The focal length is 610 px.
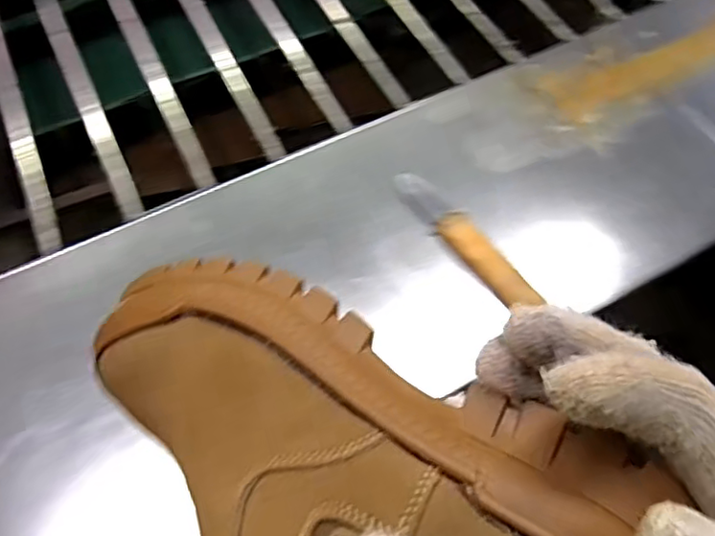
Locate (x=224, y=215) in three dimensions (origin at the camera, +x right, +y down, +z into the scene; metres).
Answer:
(-0.108, -0.044, 0.488)

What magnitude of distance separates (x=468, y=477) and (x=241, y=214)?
1.047 ft

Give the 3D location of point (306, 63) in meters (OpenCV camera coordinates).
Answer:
(-0.054, -0.214, 0.610)

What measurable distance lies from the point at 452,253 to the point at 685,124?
10.54 inches

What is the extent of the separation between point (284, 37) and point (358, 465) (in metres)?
0.507

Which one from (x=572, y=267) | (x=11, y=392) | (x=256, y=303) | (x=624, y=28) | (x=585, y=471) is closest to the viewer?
(x=585, y=471)

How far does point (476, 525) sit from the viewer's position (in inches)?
8.46

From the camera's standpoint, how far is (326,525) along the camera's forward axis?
0.746 feet

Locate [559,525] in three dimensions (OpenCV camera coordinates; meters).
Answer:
(0.066, 0.083, 0.213)

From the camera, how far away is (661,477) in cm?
22.3

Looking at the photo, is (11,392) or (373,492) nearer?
(373,492)

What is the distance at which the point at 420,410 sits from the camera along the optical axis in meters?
0.243

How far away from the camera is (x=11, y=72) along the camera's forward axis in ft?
1.935

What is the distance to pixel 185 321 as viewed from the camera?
0.942 feet

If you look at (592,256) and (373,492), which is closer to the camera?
(373,492)

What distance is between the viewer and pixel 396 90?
607 mm

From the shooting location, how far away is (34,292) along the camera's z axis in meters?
0.452

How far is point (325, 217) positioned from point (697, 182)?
0.324 m

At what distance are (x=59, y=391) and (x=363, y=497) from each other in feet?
0.974

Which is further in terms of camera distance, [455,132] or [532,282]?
[455,132]

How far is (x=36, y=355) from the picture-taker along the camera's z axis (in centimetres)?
44.2

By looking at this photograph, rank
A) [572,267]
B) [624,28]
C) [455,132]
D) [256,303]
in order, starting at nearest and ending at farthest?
[256,303] → [572,267] → [455,132] → [624,28]

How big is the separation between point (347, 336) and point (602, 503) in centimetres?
11.1
